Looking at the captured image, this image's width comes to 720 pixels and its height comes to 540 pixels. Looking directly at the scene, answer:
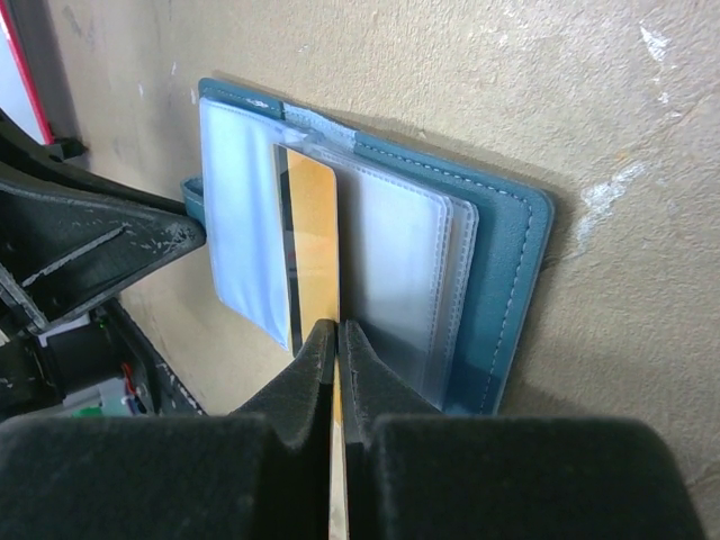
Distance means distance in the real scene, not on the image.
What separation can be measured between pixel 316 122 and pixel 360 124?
18 mm

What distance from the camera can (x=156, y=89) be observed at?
0.252 metres

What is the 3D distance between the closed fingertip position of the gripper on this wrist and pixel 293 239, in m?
0.036

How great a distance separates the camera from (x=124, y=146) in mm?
323

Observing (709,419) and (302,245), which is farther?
(302,245)

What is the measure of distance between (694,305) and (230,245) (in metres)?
0.163

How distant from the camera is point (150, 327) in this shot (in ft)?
1.375

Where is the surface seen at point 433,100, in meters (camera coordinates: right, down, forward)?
(0.018, -0.041, 0.120)

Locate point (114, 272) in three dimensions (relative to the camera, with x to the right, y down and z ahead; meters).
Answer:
(-0.113, 0.001, 0.220)

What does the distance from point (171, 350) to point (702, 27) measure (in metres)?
0.383

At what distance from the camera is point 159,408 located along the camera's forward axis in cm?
45.3

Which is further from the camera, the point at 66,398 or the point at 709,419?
the point at 66,398

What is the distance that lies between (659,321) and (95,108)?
0.386 m

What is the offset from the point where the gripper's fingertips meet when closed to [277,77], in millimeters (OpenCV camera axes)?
(-21, -84, 18)

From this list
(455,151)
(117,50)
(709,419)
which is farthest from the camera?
(117,50)

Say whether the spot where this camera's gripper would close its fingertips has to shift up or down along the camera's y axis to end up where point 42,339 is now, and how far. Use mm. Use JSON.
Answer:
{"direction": "down", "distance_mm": 50}

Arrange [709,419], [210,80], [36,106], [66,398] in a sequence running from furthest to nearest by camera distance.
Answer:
[66,398], [36,106], [210,80], [709,419]

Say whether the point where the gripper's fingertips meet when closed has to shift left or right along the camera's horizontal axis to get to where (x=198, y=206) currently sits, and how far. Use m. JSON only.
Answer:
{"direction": "left", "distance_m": 0.064}

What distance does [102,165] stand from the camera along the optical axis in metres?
0.383

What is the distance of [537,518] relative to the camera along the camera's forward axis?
0.099 feet

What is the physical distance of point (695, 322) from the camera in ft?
0.294

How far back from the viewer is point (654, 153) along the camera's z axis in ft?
0.287

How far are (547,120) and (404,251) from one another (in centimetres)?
4.9

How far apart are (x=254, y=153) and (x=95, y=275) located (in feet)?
0.346

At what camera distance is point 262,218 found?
0.594 feet

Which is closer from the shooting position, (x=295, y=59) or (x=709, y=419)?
(x=709, y=419)

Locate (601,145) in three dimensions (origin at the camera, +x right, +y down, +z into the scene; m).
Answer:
(0.045, -0.023, 0.094)
